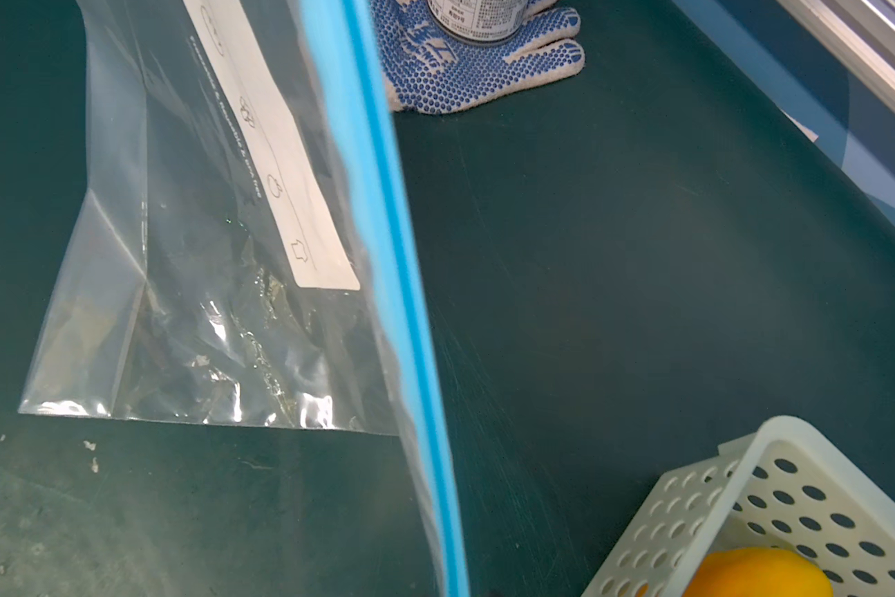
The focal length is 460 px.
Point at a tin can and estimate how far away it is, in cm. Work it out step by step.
Pixel: (478, 4)
Endpoints: (430, 8), (524, 8)
Apparent span = 524 − 430 = 94 px
Actual span ≈ 6.6 cm
Depth = focal length × actual span / apparent span = 460 × 6.6 / 94 = 32.3 cm
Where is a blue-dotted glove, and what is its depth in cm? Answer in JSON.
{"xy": [441, 73], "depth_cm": 31.8}
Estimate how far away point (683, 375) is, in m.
0.282
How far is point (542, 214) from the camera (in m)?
0.305
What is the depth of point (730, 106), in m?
0.371
